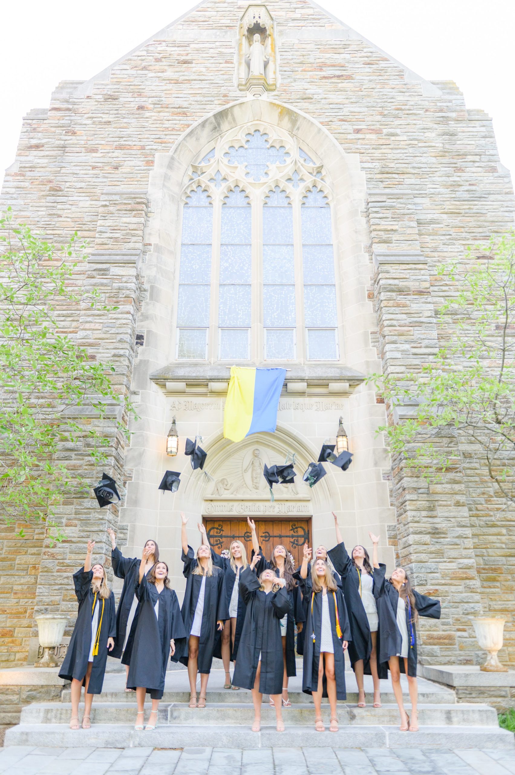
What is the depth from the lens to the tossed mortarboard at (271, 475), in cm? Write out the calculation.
Edge pixels: (267, 465), (270, 490)
Physical span parallel to the image plane: about 32.0 cm
Span in the image = sqrt((270 - 267)^2 + (490 - 465)^2) = 25 px
Focal length: about 580 px
Distance = focal length * physical span / span in the image = 580 * 32.0 / 25 = 742.4 cm
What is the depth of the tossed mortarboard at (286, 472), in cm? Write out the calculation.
Edge pixels: (275, 473), (296, 473)
Physical span parallel to the image plane: about 26.7 cm
Span in the image = 296 - 275 = 21 px
Distance = focal length * physical span / span in the image = 580 * 26.7 / 21 = 737.4 cm
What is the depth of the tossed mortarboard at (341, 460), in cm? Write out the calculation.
Edge pixels: (348, 451), (339, 467)
Physical span parallel to the image plane: about 24.8 cm
Span in the image = sqrt((348 - 339)^2 + (467 - 451)^2) = 18 px
Distance = focal length * physical span / span in the image = 580 * 24.8 / 18 = 799.1 cm
